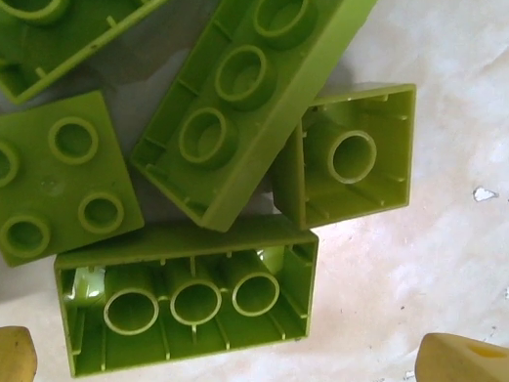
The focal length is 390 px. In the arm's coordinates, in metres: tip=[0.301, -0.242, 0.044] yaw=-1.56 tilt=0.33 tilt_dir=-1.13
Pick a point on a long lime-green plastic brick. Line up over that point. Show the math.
Long lime-green plastic brick: pixel (163, 293)
Going straight down, the gripper lands at: (215, 326)
Offset right in the image ≈ -0.013 m
Offset up in the image ≈ 0.011 m
Image right, in the arm's axes = (cos(yaw), sin(yaw)) = (cos(-1.56), sin(-1.56)) = (0.011, -1.000)
Image up, in the arm's axes = (-sin(yaw), cos(yaw)) = (1.000, 0.011)
Move = offset right · image right + offset up · image up = -0.013 · (0.011, -1.000) + 0.011 · (1.000, 0.011) = (0.011, 0.013) m
Target = tip + move = (0.301, -0.242) + (0.011, 0.013) = (0.312, -0.229) m
Length of the move = √(0.011² + 0.013²) = 0.017 m
Lined up to begin with (within 0.02 m)? 0.017 < 0.02, so yes
